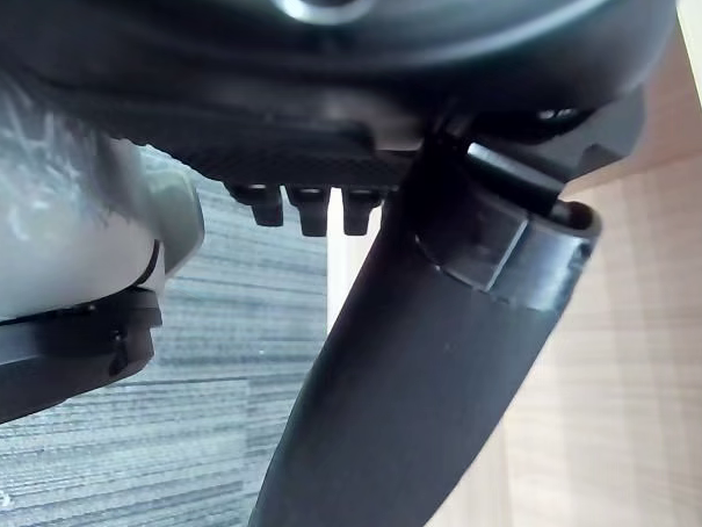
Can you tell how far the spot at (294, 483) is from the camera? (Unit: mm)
57
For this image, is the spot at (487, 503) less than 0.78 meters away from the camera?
yes
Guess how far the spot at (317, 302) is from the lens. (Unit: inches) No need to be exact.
21
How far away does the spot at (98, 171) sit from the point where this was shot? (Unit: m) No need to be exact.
0.07
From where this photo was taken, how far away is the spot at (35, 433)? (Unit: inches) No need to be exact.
13
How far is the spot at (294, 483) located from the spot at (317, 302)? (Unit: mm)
472
